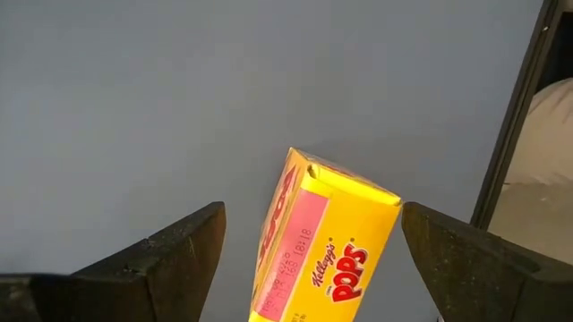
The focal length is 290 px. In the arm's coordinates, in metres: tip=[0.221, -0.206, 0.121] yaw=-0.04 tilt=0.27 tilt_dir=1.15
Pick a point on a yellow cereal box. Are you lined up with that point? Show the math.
Yellow cereal box: pixel (333, 214)
Going straight down, the gripper lands at: (315, 213)
Error right in the picture ≈ 0.007 m
Error up in the picture ≈ -0.001 m
Picture right, in the arm's axes = (cos(yaw), sin(yaw)) = (cos(-0.04), sin(-0.04)) = (0.999, -0.040)
Picture up, in the arm's axes = (-sin(yaw), cos(yaw)) = (0.040, 0.999)
Move = error right × picture right + error up × picture up = 0.007 × (0.999, -0.040) + (-0.001) × (0.040, 0.999) = (0.007, -0.001) m
Goal = tip + move = (0.221, -0.206) + (0.007, -0.001) = (0.228, -0.207) m
Length of the move = √(0.007² + (-0.001)²) = 0.007 m
Lined up (within 0.02 m)? 0.007 < 0.02, so yes
